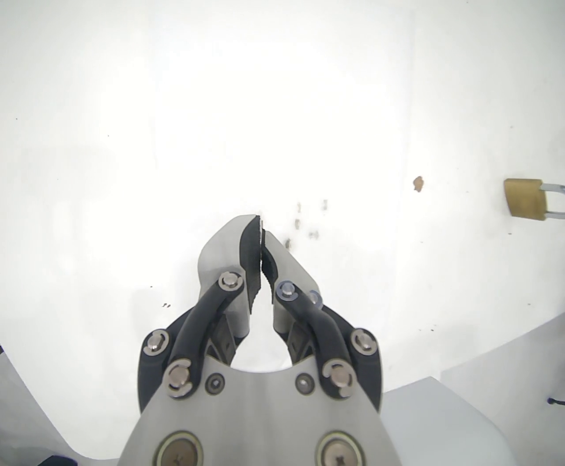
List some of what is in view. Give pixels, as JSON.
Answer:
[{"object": "padlock", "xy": [525, 200]}]

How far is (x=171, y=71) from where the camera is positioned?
5.65 inches

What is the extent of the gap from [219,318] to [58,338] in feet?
0.652

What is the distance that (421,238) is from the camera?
8.05 inches

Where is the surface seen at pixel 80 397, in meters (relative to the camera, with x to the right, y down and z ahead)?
(-0.182, 0.159, 0.187)

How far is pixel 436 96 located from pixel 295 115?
0.132m

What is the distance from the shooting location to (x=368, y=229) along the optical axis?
0.632ft

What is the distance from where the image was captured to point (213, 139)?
0.516ft

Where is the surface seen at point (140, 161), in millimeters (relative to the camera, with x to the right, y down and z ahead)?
(-94, -55, 153)

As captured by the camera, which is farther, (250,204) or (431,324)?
(431,324)

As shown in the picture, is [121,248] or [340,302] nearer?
[121,248]

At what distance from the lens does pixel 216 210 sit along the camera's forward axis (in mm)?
168

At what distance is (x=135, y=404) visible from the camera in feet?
0.645

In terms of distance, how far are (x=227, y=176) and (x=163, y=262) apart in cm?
8.7

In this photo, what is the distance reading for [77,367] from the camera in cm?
18.0

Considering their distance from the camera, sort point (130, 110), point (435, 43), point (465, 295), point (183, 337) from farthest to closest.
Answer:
point (465, 295), point (435, 43), point (130, 110), point (183, 337)

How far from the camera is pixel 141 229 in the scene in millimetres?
163

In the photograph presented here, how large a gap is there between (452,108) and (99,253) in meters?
0.331
